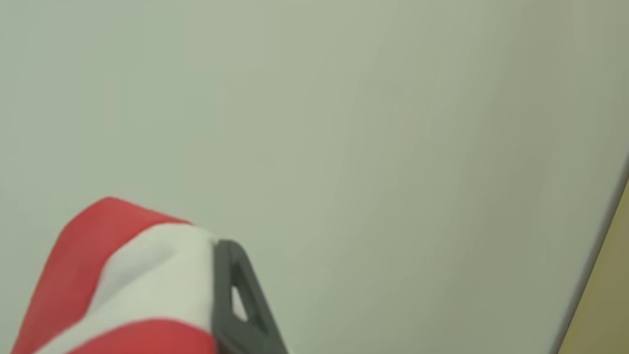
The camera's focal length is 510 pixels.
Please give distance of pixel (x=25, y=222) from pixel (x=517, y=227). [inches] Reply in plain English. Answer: Around 30.2 in.
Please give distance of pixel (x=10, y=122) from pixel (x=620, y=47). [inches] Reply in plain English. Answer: Around 34.7 in.
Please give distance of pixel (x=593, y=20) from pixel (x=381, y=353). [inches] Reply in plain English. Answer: Around 23.0 in.
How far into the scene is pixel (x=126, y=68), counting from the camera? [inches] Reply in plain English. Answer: Somewhere near 19.1 in.
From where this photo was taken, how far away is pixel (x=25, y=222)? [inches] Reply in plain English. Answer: 18.3 in or so.
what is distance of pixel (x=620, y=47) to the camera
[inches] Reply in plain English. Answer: Roughly 35.9 in from the viewpoint.
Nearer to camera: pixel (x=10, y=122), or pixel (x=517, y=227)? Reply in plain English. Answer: Pixel (x=10, y=122) is the nearer one.
